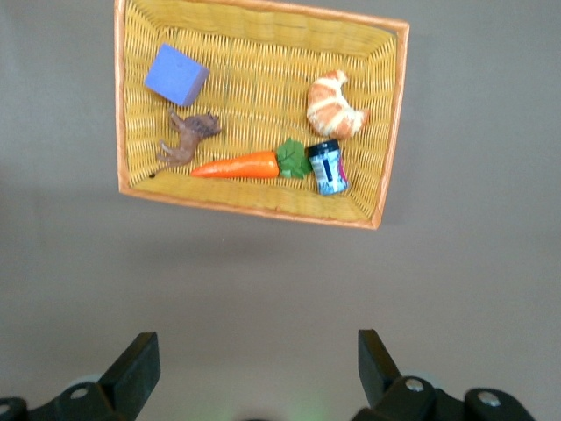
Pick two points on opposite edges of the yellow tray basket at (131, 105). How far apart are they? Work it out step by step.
True span ≈ 38.7 cm
Edge pixels: (116, 91), (397, 125)
Apparent span = √((397 − 116)² + (125 − 91)²) = 283 px
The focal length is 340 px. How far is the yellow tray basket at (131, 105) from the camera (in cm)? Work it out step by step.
Distance from the camera = focal length × true span / apparent span = 340 × 38.7 / 283 = 46.5 cm
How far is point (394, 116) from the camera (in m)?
0.460
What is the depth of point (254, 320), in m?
0.599
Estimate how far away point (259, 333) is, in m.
0.603
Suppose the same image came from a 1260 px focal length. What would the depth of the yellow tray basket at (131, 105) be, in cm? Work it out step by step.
Distance from the camera = focal length × true span / apparent span = 1260 × 38.7 / 283 = 172.3 cm
